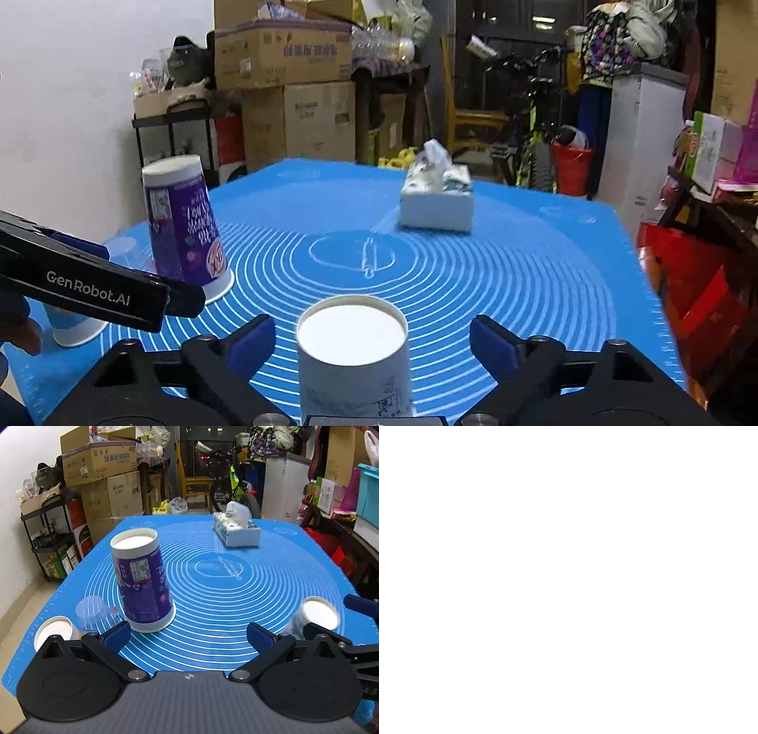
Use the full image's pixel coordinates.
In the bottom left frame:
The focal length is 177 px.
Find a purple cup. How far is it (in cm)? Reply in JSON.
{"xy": [142, 582], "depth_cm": 19.1}
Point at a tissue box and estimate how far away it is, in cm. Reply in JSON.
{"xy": [236, 530], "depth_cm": 39.2}
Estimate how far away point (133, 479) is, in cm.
104.4
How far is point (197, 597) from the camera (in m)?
0.288
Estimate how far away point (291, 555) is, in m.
0.393
